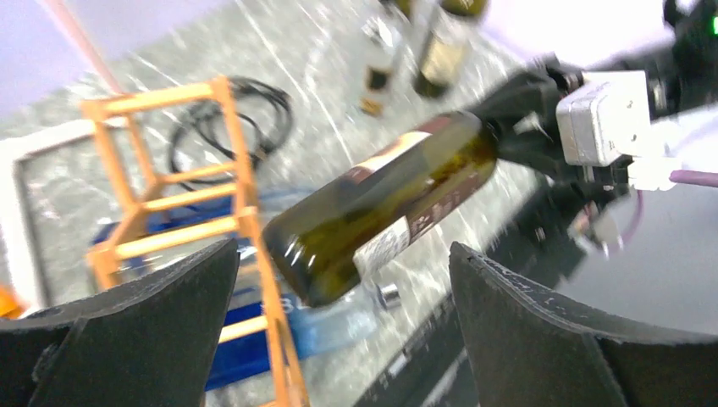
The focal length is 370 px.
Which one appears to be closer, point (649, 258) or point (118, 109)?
point (118, 109)

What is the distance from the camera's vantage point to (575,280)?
569mm

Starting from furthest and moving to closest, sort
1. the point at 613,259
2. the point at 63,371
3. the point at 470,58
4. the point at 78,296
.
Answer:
the point at 470,58 → the point at 613,259 → the point at 78,296 → the point at 63,371

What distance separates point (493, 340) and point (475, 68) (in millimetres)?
748

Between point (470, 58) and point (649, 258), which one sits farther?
point (470, 58)

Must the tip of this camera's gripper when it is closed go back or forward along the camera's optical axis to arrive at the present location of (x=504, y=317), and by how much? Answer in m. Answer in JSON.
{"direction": "back", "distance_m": 0.055}

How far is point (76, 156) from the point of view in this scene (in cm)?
57.1

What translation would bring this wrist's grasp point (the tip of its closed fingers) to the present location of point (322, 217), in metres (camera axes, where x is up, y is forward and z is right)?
(0.010, 0.087, -0.017)

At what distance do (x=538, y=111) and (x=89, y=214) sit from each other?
1.967ft

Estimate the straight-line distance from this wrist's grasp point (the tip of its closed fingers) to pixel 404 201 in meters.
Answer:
0.116

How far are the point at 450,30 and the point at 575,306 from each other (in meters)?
0.561

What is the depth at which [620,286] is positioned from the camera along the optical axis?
0.573 metres

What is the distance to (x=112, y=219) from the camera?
535mm

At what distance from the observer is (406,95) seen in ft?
2.284

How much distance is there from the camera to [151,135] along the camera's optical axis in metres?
0.601

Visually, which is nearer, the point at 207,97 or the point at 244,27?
the point at 207,97

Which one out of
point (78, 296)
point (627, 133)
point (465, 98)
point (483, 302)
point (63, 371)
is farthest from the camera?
point (465, 98)

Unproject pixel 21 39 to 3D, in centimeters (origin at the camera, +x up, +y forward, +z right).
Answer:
(25.1, 54.7, -50.7)

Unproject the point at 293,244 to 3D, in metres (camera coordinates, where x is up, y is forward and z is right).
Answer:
(-0.024, 0.227, -0.040)

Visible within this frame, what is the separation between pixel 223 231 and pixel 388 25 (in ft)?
1.120

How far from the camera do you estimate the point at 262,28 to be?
0.731 m

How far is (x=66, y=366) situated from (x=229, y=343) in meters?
0.429

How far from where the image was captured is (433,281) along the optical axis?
1.794ft

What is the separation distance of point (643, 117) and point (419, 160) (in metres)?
0.136

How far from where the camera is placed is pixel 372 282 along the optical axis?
534mm

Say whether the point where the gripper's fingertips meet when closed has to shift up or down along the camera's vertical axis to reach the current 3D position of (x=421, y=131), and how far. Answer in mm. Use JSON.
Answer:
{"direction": "up", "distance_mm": 78}

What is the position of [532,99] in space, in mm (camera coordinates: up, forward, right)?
(80, 273, 131)
